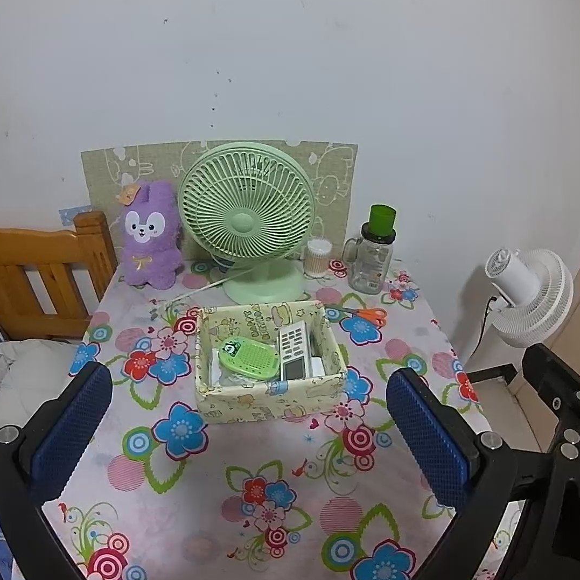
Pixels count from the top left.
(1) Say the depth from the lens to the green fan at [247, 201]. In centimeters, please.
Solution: Its depth is about 48.5 centimeters.
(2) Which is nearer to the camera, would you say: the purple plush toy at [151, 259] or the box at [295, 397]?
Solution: The box is closer.
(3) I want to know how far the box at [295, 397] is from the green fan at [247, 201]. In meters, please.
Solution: Somewhere around 0.288 meters.
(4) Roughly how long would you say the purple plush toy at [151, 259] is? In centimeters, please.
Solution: About 22.6 centimeters, I think.
